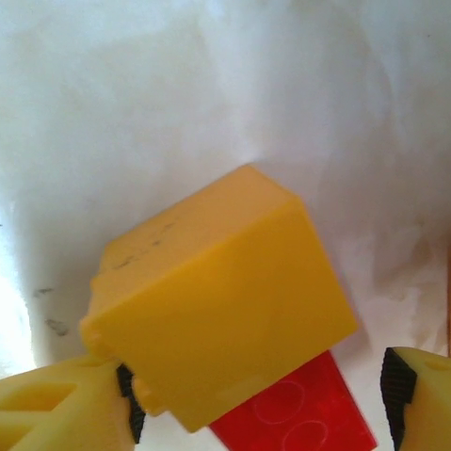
[request] If I exchange the positions of the yellow brick located at (218,300) and the small red brick located at (298,417), which way does the small red brick located at (298,417) travel in this photo, right or left?
[reply] left
[request] With a dark bar growing down from the image's top, would the yellow brick located at (218,300) stay uncovered longer than the small red brick located at (298,417)?
[reply] no
[request] If the small red brick located at (298,417) were packed so it is in the same image column as the yellow brick located at (218,300), would that mean pushing it left?
[reply] yes
[request] To focus on the small red brick located at (298,417) instead of the yellow brick located at (218,300), should a photographer set the lens farther or nearer?
[reply] farther
[request] Taking image rows numbered from the bottom, is the row of the yellow brick located at (218,300) minus the row of the small red brick located at (298,417) negative or positive?
[reply] positive
